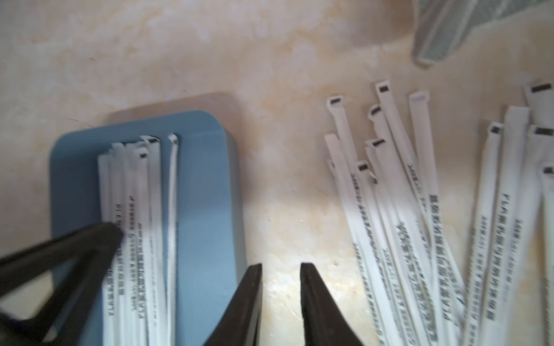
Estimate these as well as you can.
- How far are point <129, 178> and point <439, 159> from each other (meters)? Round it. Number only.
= 0.30
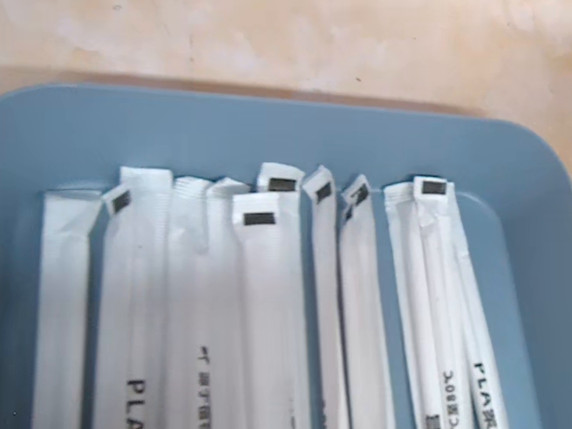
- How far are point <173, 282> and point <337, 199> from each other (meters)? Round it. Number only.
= 0.06
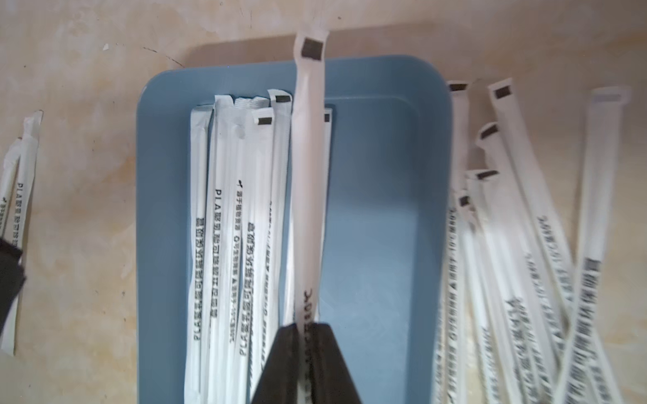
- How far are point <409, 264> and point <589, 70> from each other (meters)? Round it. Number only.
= 0.14
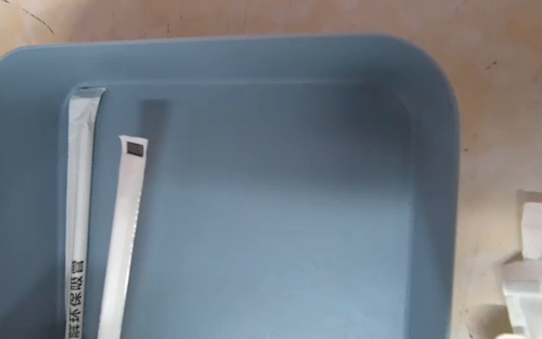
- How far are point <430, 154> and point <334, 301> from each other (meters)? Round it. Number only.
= 0.07
